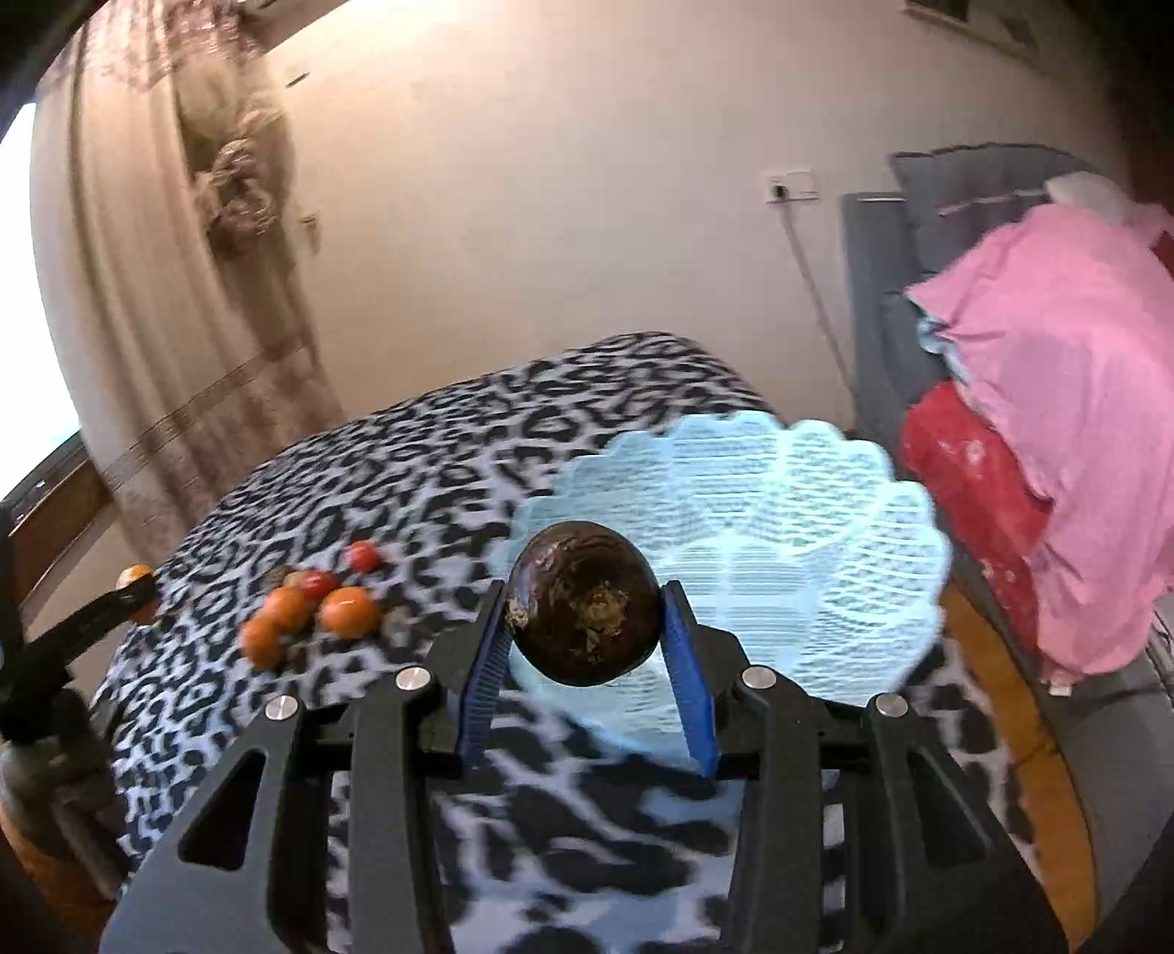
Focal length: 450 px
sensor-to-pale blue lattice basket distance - 24.5 cm
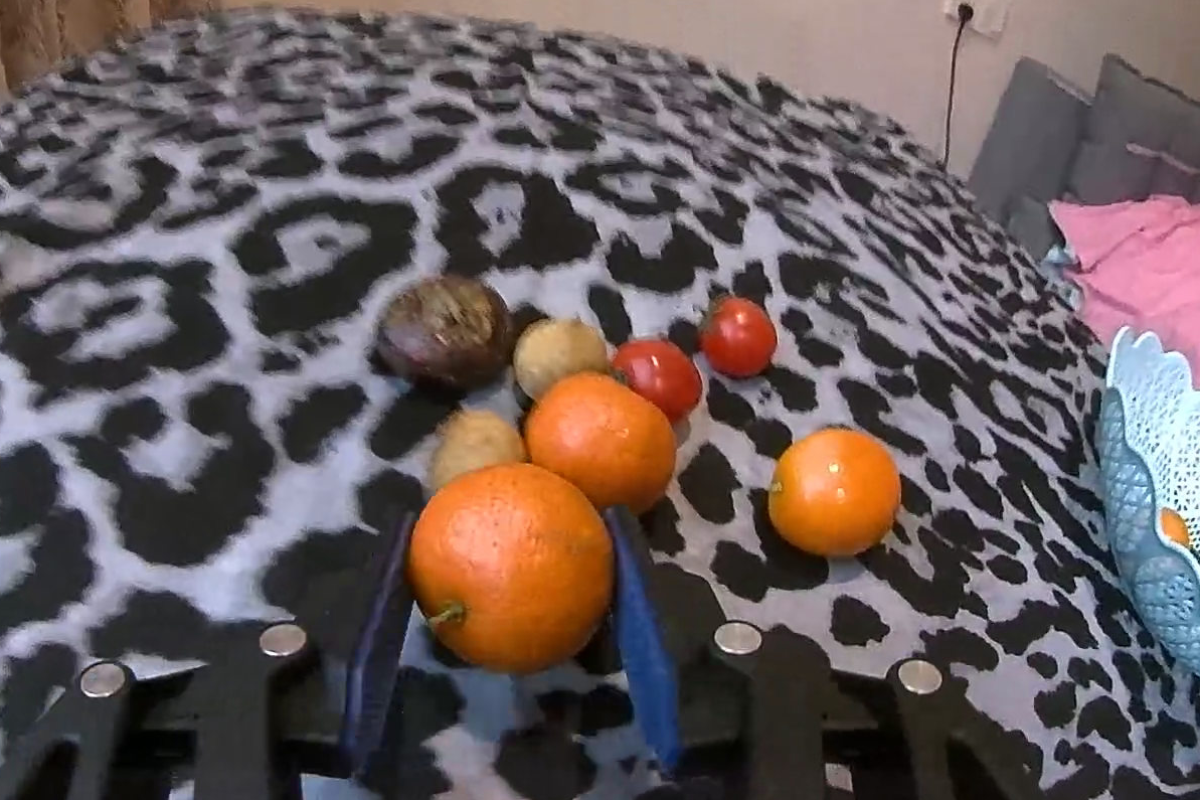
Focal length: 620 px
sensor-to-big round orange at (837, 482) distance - 14.6 cm
